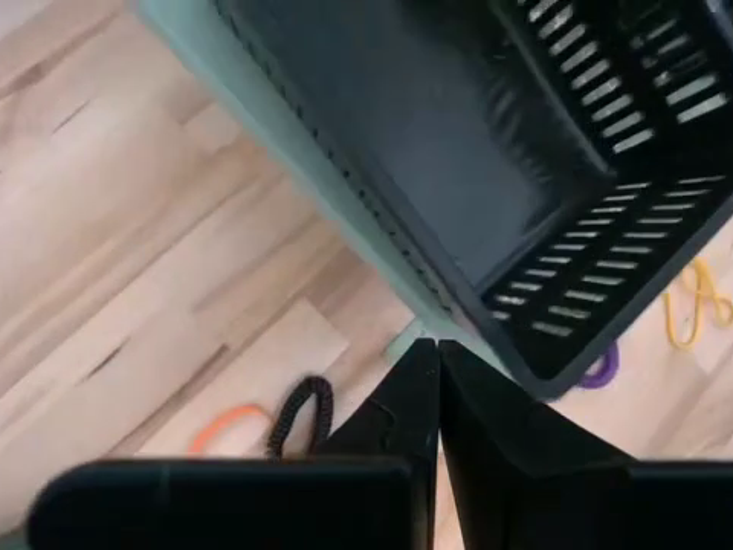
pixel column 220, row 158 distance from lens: 29.5 cm.
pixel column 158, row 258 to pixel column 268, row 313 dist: 6.8 cm.
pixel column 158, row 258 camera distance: 28.4 cm.
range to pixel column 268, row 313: 29.7 cm.
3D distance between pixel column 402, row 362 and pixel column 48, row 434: 25.7 cm.
